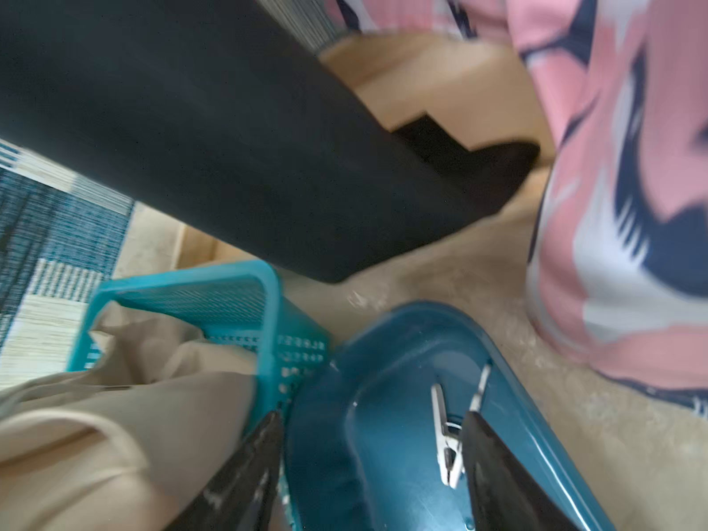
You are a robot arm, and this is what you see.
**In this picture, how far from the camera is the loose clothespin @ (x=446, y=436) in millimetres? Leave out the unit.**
211

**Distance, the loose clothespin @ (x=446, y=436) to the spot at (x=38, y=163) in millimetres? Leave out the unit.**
915

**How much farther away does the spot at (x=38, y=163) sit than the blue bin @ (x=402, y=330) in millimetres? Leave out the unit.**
453

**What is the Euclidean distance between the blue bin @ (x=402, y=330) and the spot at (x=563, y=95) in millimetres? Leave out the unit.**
169

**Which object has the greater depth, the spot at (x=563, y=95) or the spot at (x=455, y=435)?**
spot at (x=455, y=435)

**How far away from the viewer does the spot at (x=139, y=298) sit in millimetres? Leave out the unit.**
367

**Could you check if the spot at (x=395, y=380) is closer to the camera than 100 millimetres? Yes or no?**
no

